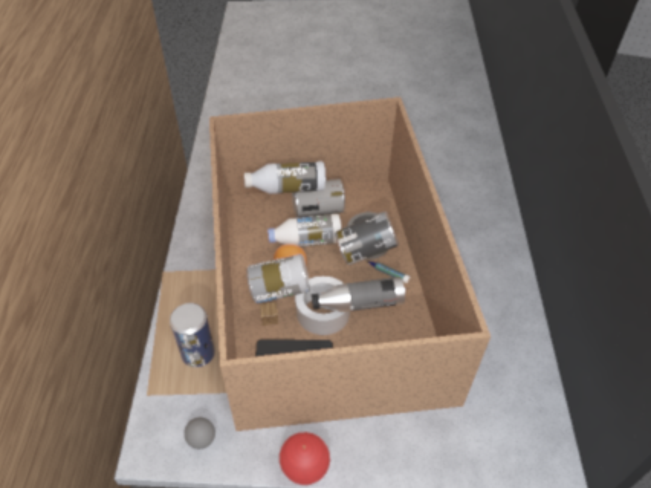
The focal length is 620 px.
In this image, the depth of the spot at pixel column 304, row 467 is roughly 93 cm.
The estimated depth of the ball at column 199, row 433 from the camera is 99 cm.
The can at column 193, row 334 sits 104 cm from the camera.
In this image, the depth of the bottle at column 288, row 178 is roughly 128 cm.
